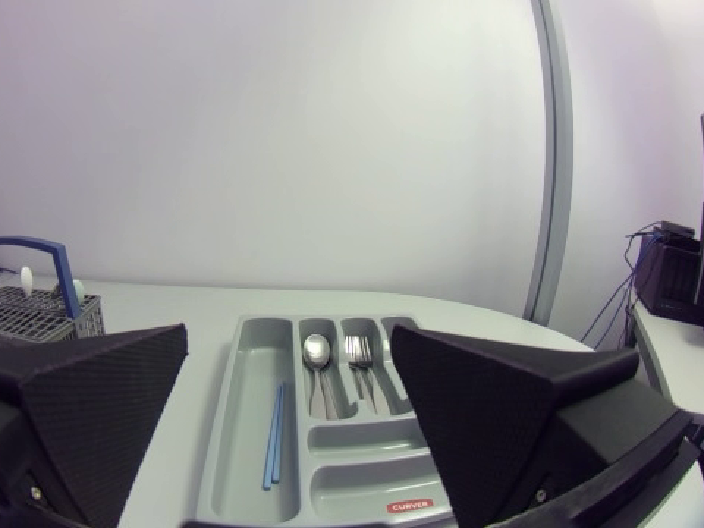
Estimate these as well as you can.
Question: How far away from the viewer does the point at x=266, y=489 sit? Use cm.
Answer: 25 centimetres

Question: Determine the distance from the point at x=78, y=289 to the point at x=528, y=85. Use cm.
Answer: 112 centimetres

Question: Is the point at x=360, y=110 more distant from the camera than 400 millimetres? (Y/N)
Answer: Y

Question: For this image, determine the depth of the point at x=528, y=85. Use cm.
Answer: 77 centimetres

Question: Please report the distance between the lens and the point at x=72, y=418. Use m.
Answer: 0.04 metres

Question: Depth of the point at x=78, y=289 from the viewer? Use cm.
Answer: 31 centimetres

